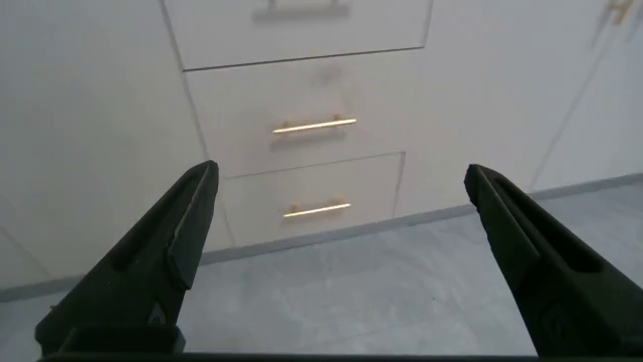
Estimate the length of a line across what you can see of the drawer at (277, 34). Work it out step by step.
Real size: about 40.6 cm
Opposite edges: (175, 34), (425, 34)
Apparent size = 425 - 175 = 250 px
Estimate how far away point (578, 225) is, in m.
0.990
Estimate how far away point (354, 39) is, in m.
0.545
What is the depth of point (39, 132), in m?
0.511
